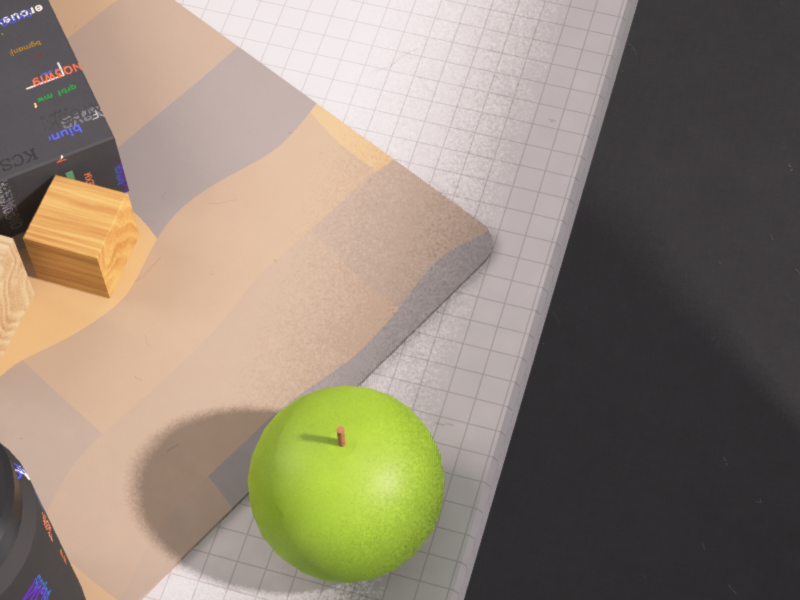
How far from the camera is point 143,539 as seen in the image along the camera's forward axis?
0.613 meters

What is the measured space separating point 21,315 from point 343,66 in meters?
0.169

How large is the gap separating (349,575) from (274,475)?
4.2 cm

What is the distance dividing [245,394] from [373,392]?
7.3 centimetres

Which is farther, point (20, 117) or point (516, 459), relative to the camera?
point (516, 459)

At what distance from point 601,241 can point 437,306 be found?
819 mm

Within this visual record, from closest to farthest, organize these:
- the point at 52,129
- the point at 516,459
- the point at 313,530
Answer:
the point at 313,530
the point at 52,129
the point at 516,459

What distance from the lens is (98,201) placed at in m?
0.651

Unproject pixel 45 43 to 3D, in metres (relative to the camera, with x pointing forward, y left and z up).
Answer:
(0.681, 0.138, 0.100)

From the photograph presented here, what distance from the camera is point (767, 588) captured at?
51.30 inches

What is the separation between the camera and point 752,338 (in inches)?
55.58

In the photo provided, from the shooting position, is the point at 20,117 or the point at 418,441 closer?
the point at 418,441

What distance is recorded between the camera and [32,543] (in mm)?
512

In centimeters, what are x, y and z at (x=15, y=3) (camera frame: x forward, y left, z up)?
(69.1, 15.2, 11.7)

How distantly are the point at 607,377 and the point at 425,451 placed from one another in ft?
2.741

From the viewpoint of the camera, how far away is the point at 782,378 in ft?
4.569

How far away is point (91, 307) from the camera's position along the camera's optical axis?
0.662 meters

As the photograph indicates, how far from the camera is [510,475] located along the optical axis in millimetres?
1355

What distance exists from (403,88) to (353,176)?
49 millimetres

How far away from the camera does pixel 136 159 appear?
697mm

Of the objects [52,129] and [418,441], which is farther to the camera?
[52,129]

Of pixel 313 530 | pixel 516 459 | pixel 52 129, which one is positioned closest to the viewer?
pixel 313 530

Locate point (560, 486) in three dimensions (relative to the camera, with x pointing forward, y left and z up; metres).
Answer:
(1.349, -0.124, -0.144)
